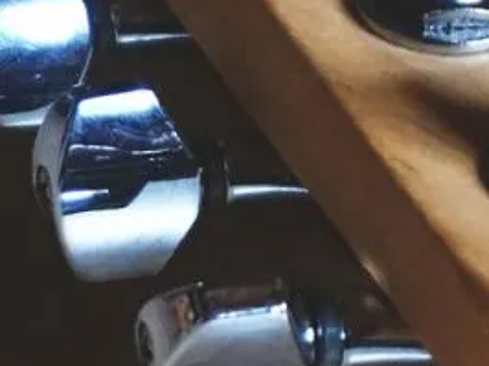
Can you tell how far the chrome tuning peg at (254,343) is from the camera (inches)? Close to 14 inches.
